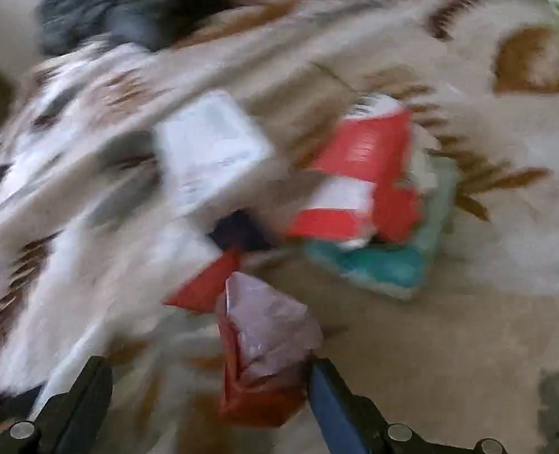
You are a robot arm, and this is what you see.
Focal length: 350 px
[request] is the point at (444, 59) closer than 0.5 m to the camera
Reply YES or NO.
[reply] YES.
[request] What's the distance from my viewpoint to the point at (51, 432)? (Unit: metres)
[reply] Approximately 0.059 m.
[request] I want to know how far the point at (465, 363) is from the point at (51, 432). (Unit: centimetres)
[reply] Approximately 14.7 cm.
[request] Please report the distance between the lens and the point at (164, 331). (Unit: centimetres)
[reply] Approximately 17.5 cm.
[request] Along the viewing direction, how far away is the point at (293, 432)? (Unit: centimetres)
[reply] Approximately 12.7 cm.
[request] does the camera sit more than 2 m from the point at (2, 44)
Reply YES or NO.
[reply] NO.
